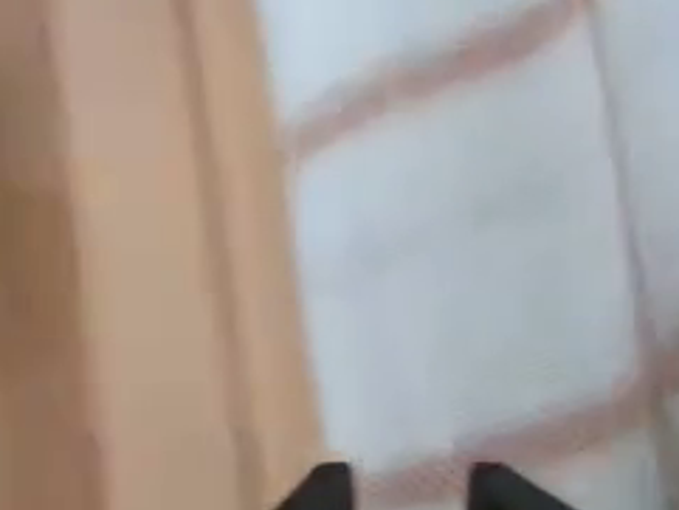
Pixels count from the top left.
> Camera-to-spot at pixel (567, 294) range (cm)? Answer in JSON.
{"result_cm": 13.1}
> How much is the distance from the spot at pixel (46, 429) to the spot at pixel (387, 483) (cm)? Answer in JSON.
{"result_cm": 9.2}
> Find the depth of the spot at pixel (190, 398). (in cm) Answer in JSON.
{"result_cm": 17.4}
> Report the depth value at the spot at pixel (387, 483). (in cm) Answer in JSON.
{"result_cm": 14.3}
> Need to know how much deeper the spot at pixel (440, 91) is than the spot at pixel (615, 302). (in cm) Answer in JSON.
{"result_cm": 2.5}
